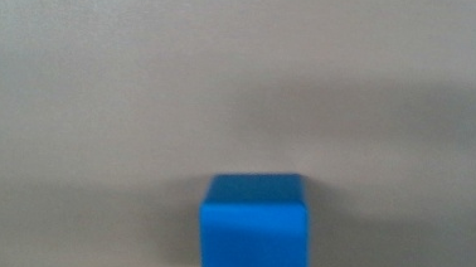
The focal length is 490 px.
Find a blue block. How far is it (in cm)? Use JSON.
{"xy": [256, 238], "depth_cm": 22.2}
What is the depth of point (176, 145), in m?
0.270
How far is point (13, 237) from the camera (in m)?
0.286
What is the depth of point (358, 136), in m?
0.263
